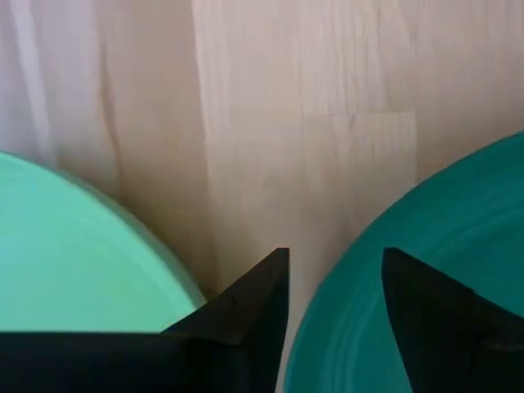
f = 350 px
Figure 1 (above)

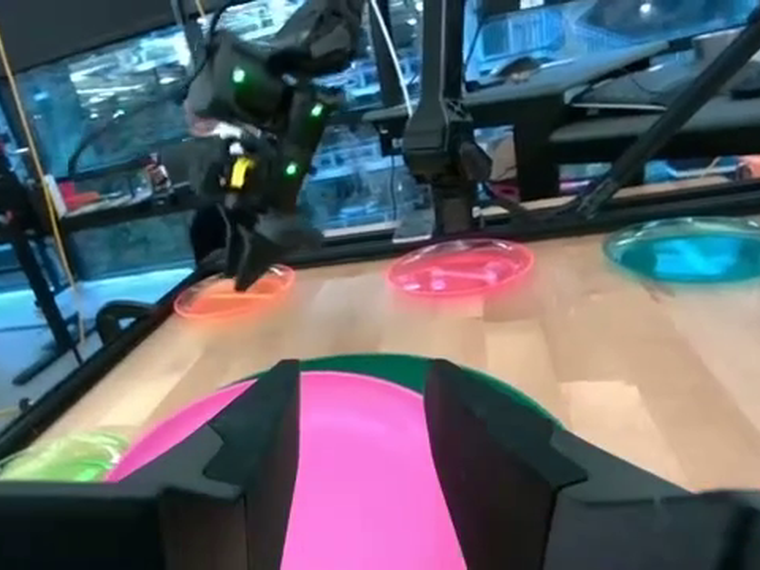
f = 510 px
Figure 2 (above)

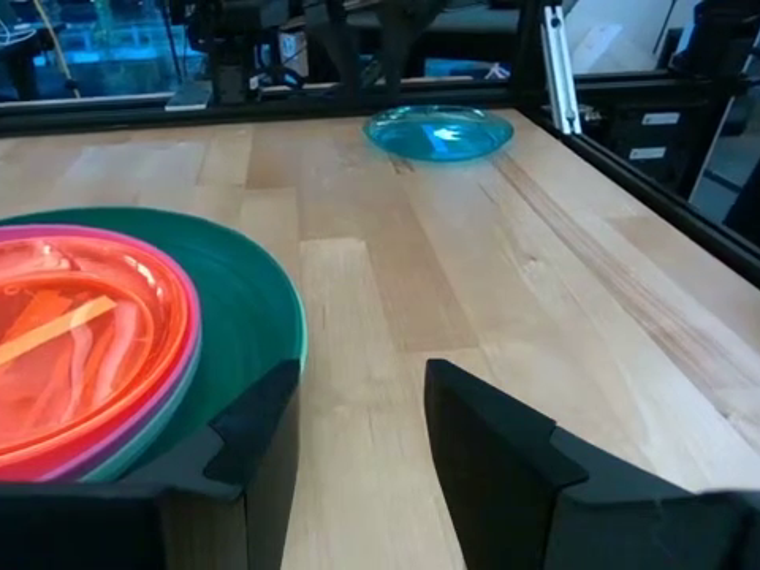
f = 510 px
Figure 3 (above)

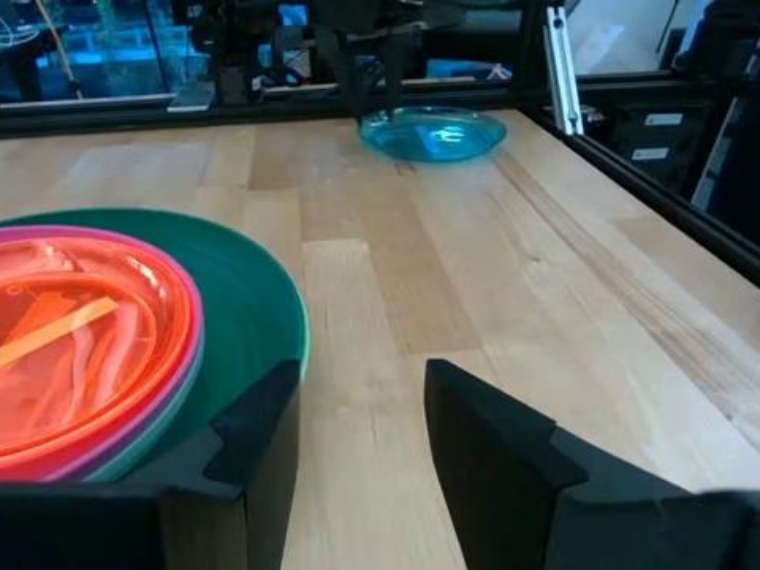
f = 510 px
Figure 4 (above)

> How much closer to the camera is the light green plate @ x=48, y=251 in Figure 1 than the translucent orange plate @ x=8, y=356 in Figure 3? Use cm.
3.3 cm
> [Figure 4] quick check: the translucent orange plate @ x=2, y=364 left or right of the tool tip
Left
